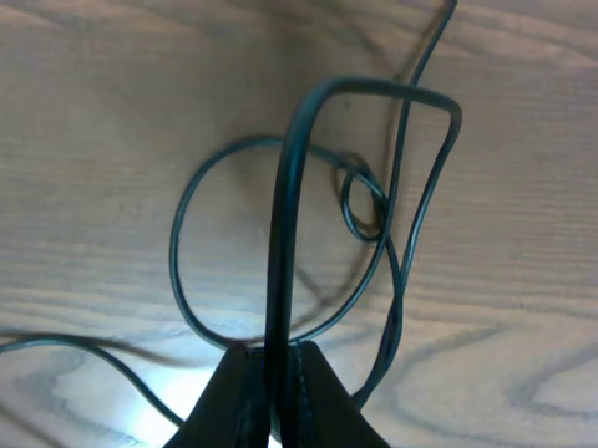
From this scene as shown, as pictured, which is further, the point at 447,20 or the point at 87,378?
the point at 447,20

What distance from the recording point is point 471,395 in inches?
10.56

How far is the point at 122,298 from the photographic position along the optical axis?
233 mm

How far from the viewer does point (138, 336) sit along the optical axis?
234 millimetres

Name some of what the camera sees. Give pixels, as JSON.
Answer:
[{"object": "black cable", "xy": [282, 213]}]

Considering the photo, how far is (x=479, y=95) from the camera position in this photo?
10.83 inches

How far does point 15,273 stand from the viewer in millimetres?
223

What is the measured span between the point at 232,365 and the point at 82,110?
215mm

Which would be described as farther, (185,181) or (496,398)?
(496,398)

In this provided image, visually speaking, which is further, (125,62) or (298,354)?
(125,62)

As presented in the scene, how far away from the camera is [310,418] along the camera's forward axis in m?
0.07

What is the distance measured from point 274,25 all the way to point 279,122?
0.06 meters

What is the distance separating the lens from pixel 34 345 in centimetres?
22.3

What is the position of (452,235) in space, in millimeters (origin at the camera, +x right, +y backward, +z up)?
(100, -269, -8)

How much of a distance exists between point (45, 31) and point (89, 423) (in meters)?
0.23

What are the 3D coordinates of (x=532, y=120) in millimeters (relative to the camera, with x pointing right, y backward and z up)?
(157, -281, 70)

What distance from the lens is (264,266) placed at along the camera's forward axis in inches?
9.75

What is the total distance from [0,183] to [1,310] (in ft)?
0.24
